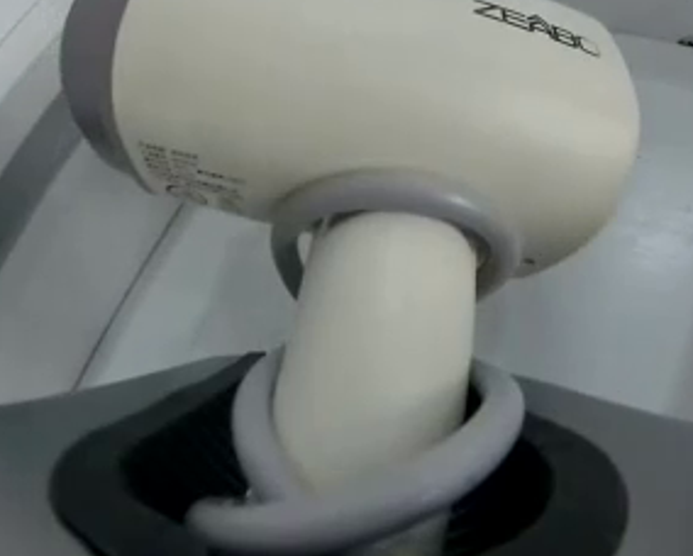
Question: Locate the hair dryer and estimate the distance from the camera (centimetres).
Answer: (367,98), 7.2 centimetres

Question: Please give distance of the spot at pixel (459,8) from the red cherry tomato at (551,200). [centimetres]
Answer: I can't tell, because I don't see any red cherry tomato.

